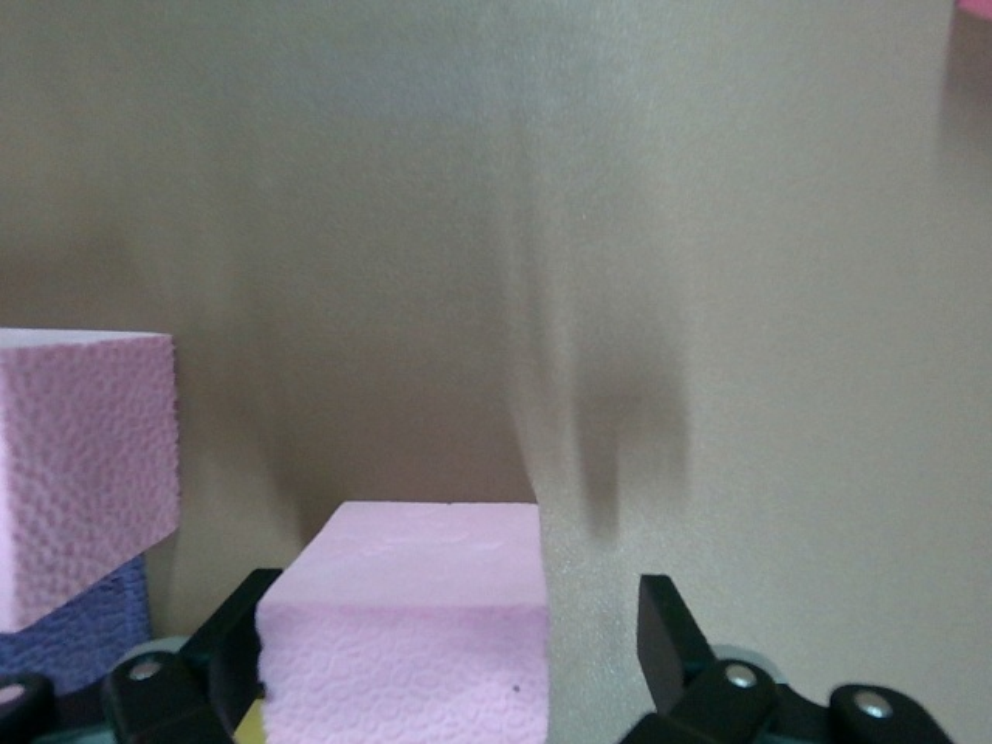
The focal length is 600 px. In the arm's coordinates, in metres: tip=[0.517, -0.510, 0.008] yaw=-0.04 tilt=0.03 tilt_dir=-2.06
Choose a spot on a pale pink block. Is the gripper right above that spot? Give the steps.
Pale pink block: at (405, 626)
Where the gripper would land: (463, 605)
Gap right in the image ≈ -0.008 m
Gap up in the image ≈ 0.020 m, after correcting for the viewing angle (in raw pixels, the point is below the landing spot)
Image right, in the arm's axes = (cos(yaw), sin(yaw)) = (cos(-0.04), sin(-0.04)) = (0.999, -0.040)
Image up, in the arm's axes = (-sin(yaw), cos(yaw)) = (0.040, 0.999)
Move = gap right · image right + gap up · image up = -0.008 · (0.999, -0.040) + 0.020 · (0.040, 0.999) = (-0.007, 0.020) m
New position = tip + move = (0.517, -0.510) + (-0.007, 0.020) = (0.510, -0.490) m
Length of the move = √((-0.007)² + 0.020²) = 0.021 m
Lined up (within 0.02 m)? 0.021 ≥ 0.02, so no
